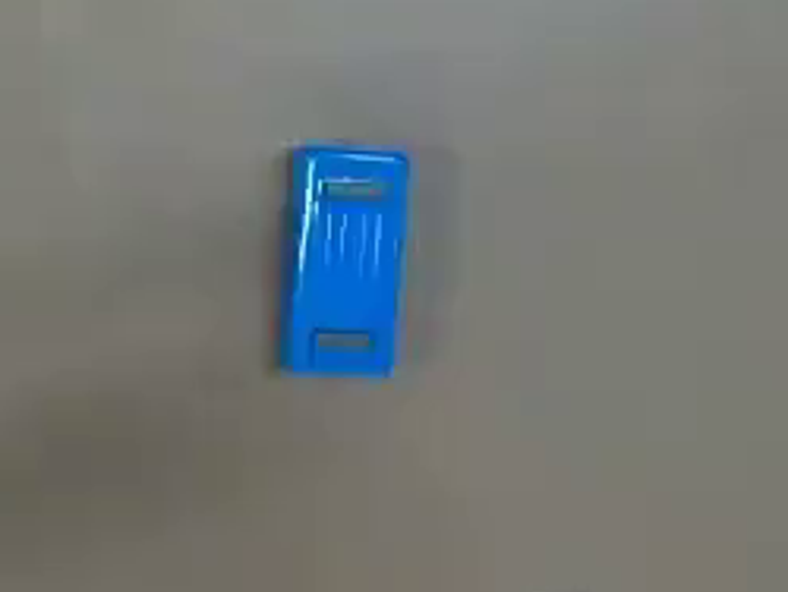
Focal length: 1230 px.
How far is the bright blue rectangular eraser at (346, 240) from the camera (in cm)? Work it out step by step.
Actual size ≈ 10.7 cm
Edges: (340, 372), (352, 145)
Size in the image = √((352 − 340)² + (372 − 145)²) = 227 px
Depth = focal length × actual size / size in the image = 1230 × 10.7 / 227 = 58.0 cm
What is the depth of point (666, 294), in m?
0.605
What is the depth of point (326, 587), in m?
0.623
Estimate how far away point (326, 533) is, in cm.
62.0
